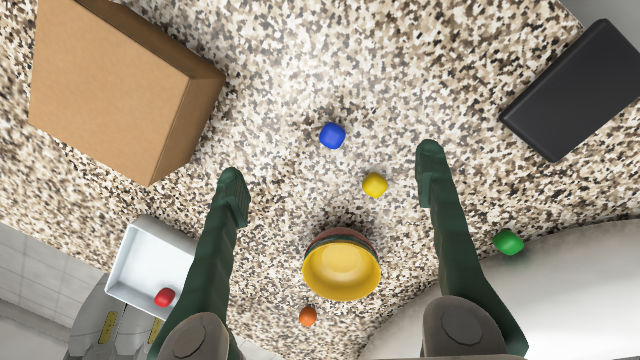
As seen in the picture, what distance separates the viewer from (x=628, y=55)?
21.3 centimetres

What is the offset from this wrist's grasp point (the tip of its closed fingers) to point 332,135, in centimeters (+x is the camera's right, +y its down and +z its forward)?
(0.8, -4.2, 7.7)

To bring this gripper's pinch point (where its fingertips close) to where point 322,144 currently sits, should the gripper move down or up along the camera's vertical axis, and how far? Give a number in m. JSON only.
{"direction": "up", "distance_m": 0.037}

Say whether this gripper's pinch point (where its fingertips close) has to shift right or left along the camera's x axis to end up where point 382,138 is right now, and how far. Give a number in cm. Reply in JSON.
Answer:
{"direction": "right", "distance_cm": 6.8}

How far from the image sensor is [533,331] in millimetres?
256

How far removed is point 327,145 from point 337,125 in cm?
2.4

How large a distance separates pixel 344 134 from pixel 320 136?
27 millimetres

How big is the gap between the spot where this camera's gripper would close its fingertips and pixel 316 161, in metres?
0.121

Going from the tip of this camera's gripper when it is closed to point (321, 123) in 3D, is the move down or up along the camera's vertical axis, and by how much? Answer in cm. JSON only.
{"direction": "up", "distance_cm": 6.1}

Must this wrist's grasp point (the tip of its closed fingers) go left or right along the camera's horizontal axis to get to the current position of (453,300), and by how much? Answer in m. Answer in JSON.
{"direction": "right", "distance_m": 0.032}

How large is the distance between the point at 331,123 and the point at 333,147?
0.086 feet

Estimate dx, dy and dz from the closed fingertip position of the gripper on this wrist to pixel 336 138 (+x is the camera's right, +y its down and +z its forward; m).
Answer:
(0.012, -0.039, 0.078)

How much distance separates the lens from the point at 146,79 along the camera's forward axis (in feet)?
0.651

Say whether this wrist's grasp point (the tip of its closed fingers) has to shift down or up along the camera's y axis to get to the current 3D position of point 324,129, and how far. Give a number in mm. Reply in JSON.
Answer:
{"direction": "up", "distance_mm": 49}

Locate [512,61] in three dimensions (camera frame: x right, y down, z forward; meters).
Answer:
(0.191, -0.118, 0.233)

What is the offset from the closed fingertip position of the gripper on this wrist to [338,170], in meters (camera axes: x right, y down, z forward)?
(0.018, -0.006, 0.122)

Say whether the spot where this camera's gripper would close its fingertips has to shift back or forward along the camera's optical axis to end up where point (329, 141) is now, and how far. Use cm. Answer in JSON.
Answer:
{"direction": "forward", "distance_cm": 8.0}

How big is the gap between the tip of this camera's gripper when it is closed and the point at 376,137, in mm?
125

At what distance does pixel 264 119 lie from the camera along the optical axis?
279mm

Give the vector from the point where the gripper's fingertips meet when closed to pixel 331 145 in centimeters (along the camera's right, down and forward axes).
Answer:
(0.7, -3.2, 8.3)
